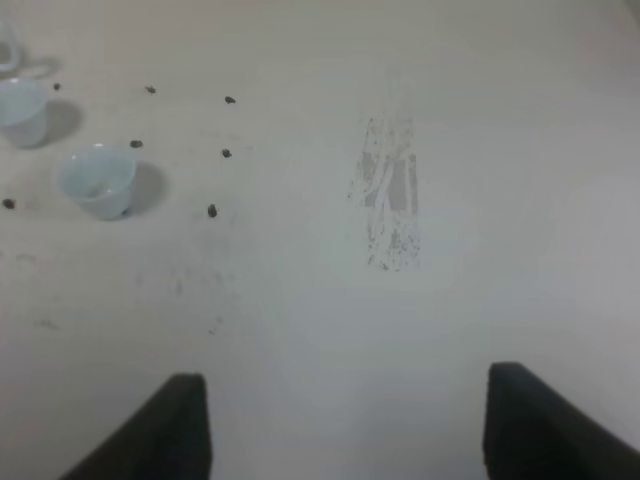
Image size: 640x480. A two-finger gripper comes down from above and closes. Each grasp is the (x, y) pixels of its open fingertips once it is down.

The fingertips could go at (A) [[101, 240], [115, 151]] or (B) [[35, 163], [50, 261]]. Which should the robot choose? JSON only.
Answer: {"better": "A", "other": "misses"}

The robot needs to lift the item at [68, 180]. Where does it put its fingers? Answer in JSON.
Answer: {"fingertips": [[46, 214], [160, 171]]}

